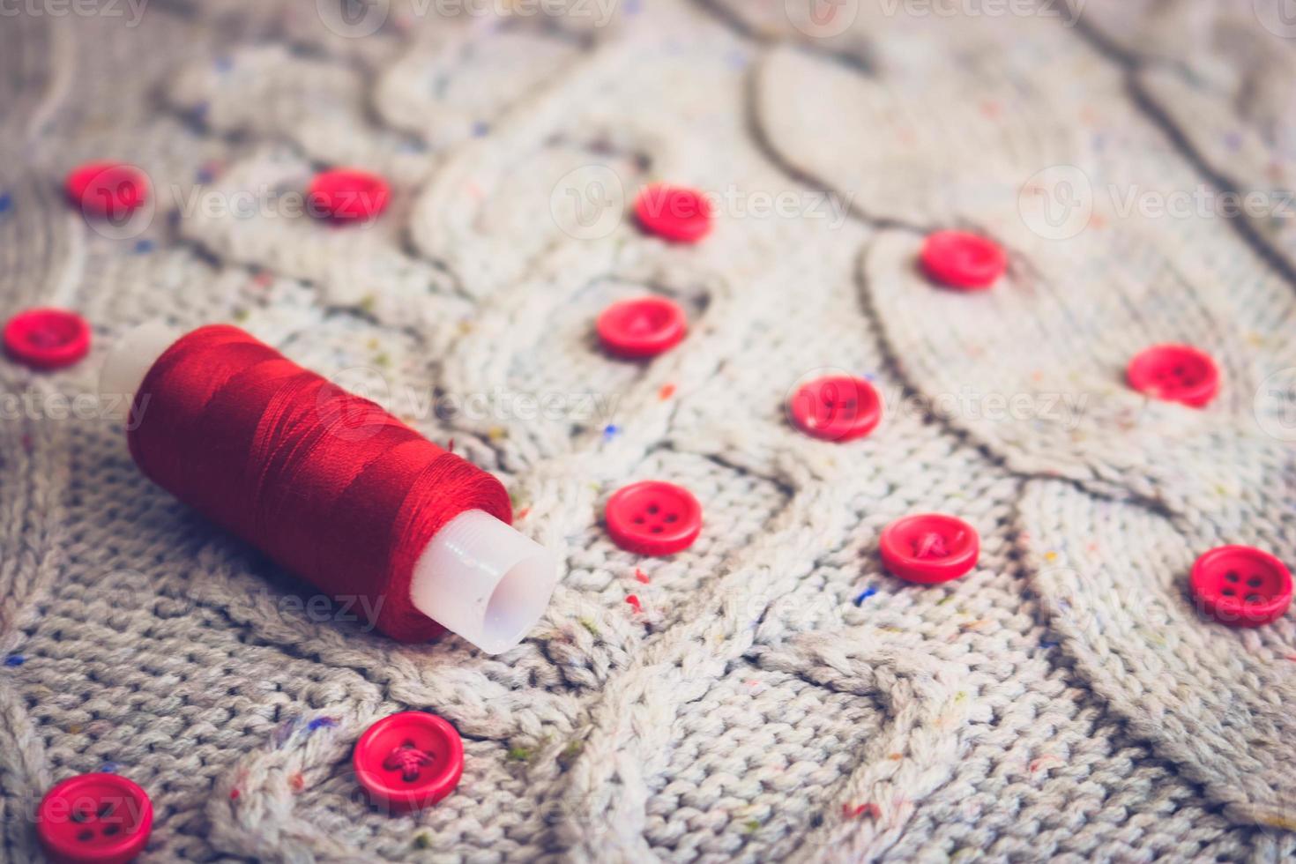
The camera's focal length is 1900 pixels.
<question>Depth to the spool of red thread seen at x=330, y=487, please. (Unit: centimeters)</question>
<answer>19.6 cm.</answer>
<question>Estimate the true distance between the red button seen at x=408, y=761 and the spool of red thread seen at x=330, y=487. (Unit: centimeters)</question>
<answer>2.9 cm.</answer>
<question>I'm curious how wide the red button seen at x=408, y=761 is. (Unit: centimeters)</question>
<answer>1.1 cm.</answer>
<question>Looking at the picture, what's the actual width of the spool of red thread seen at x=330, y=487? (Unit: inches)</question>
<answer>0.8 in.</answer>
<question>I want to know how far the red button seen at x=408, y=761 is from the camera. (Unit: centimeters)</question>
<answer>19.0 cm.</answer>
